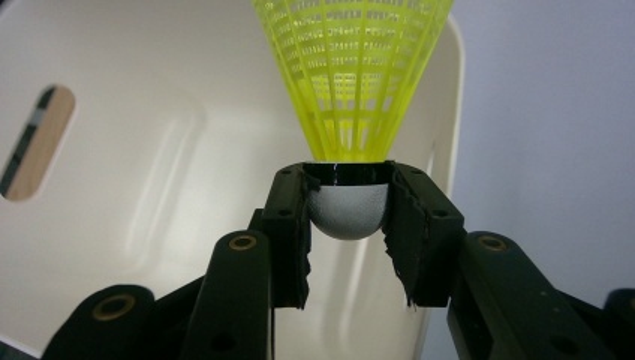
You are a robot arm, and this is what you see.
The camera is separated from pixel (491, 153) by 0.256m.
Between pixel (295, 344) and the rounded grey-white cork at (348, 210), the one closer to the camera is the rounded grey-white cork at (348, 210).
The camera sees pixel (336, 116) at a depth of 0.091m.
